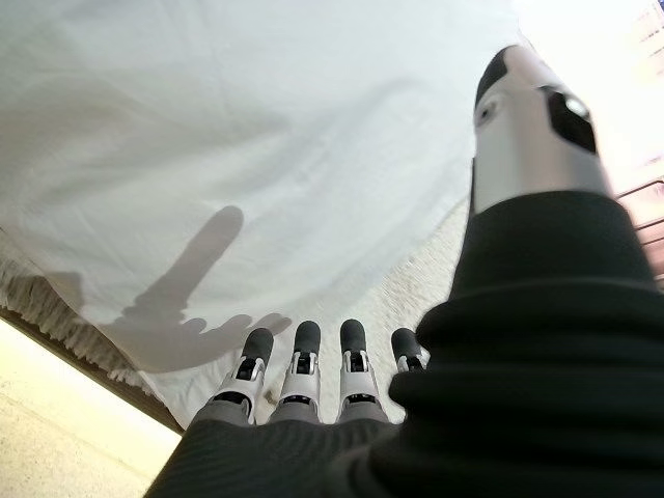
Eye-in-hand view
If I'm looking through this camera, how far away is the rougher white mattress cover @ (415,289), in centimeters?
The camera is 28.6 centimeters from the rougher white mattress cover @ (415,289).

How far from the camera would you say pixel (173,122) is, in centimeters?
17.6 centimeters.

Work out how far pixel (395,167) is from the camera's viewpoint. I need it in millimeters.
The camera is 225 millimeters from pixel (395,167).

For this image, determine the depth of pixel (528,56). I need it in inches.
2.8 inches.

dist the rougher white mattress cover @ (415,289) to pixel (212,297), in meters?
Roughly 0.173 meters.

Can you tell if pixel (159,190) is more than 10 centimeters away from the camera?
Yes.

